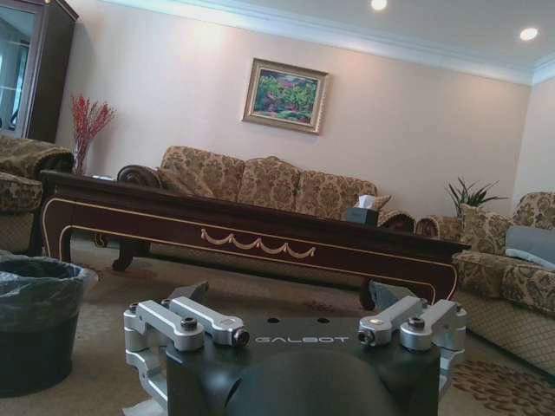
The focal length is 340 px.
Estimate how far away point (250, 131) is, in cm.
340.6
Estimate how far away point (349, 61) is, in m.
3.456
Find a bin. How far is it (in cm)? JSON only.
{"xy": [41, 288], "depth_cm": 73.7}
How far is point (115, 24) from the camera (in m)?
3.322
